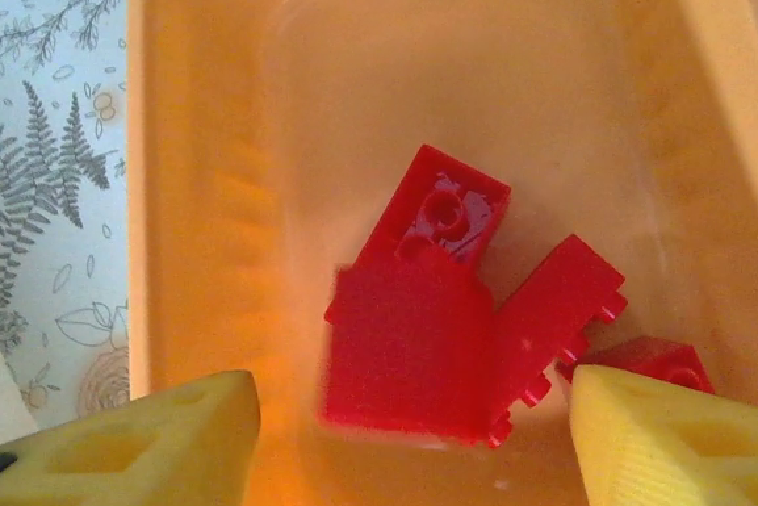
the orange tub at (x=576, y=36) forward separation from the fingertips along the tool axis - 5 inches
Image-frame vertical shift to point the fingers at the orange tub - up
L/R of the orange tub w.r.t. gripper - right
